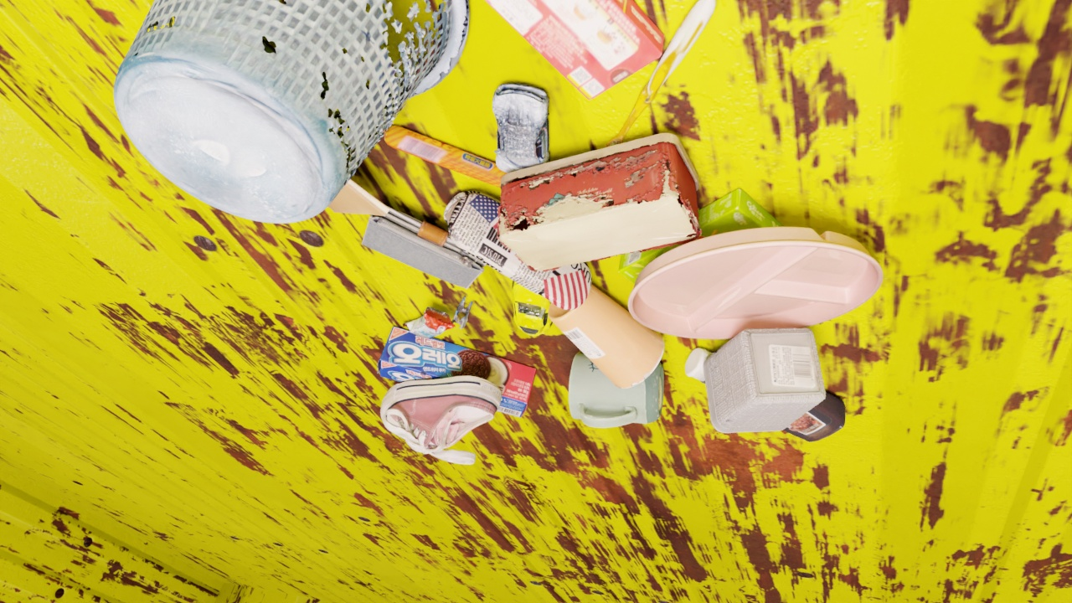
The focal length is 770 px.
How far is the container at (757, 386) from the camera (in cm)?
81.3
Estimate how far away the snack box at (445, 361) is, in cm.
103.9
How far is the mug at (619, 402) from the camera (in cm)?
93.2
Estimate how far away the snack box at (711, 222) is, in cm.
74.8
